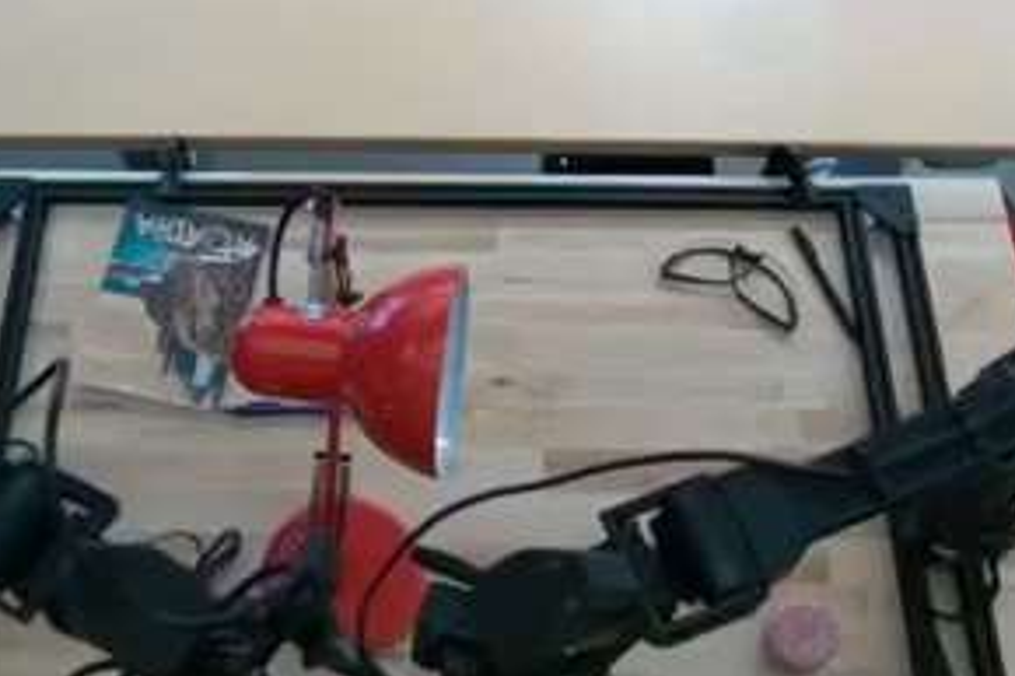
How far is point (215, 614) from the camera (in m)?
0.65
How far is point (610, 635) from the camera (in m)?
0.61
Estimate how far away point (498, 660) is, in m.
0.65
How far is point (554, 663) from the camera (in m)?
0.65
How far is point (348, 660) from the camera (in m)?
0.67
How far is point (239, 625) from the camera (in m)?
0.65
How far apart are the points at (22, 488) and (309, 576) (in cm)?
16.4
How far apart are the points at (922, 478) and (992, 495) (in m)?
0.26
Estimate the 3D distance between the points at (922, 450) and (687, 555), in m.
0.14
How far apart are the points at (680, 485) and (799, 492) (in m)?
0.06
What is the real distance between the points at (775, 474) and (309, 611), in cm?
27.1
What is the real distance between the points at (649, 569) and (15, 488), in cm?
34.8
